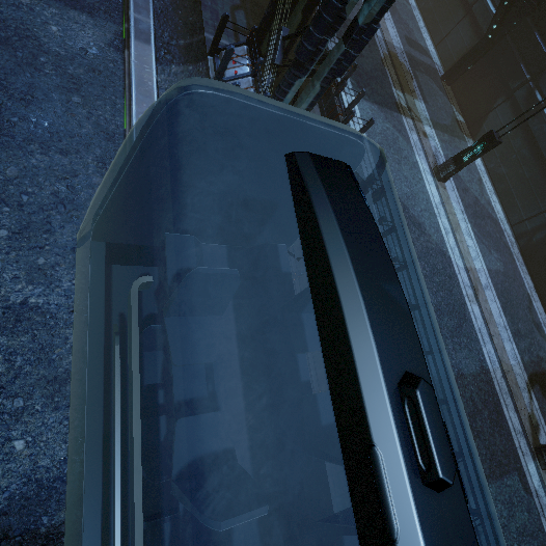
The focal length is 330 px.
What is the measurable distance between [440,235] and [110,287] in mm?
11769

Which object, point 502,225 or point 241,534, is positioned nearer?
point 241,534

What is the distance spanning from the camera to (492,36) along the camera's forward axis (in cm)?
1643

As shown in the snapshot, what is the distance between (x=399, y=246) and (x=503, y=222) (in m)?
8.46

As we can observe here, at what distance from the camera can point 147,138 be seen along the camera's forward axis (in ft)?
8.96

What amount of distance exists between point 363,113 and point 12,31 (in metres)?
11.0

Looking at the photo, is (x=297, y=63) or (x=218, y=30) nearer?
(x=297, y=63)

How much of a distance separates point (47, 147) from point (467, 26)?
856 inches

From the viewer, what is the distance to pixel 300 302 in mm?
3290

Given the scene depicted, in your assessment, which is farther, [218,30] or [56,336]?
[218,30]

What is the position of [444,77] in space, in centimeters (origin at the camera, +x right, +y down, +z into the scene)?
(944, -1074, 1835)

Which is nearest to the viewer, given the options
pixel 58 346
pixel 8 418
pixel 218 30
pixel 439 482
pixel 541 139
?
pixel 439 482

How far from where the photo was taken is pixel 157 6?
11.0 metres

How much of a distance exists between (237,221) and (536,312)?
15.5 meters

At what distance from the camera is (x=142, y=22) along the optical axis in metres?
9.49

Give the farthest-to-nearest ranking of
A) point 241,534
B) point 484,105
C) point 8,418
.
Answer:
point 484,105 > point 8,418 > point 241,534

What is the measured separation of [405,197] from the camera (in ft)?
40.3

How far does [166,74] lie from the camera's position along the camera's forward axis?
1001 cm

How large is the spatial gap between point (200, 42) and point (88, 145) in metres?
4.95

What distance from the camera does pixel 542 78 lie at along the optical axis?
49.0 feet

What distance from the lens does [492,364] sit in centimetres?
1119

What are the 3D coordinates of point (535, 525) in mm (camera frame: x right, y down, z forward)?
(7513, 7253, 9382)

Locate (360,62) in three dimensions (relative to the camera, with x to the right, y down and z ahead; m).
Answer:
(3.78, -9.06, 14.43)
